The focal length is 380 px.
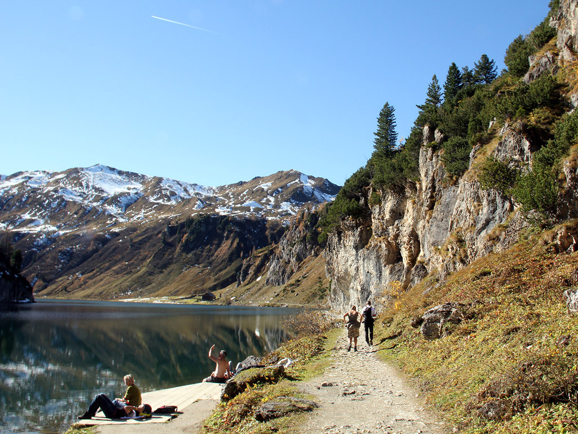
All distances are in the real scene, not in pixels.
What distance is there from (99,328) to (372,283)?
1803 inches

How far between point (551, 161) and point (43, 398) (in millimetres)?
33877

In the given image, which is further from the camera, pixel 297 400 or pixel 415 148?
pixel 415 148

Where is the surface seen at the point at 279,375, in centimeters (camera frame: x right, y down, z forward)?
(-35, 588, 1419)

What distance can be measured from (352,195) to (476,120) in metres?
32.6

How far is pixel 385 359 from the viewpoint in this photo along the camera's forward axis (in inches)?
687

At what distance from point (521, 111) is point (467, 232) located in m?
9.52

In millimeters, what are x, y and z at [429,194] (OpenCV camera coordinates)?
(15487, -2462, 42156)

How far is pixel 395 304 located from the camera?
105ft

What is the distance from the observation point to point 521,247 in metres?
20.6

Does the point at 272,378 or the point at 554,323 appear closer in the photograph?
the point at 554,323

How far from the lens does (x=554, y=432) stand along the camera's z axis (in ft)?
20.8

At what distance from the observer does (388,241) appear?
52.8m

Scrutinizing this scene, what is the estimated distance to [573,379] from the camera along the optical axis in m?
7.26

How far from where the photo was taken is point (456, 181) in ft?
120

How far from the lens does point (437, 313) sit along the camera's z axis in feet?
54.5

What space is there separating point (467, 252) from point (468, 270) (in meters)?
5.24

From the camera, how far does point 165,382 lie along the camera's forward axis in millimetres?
29016

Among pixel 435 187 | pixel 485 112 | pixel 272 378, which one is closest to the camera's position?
pixel 272 378

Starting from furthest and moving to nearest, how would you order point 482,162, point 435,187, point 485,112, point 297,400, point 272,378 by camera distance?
point 435,187 → point 485,112 → point 482,162 → point 272,378 → point 297,400

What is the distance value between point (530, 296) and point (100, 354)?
135ft

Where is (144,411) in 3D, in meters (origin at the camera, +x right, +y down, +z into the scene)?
(-4.96, 6.64, 13.08)

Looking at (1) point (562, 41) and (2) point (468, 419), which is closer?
(2) point (468, 419)
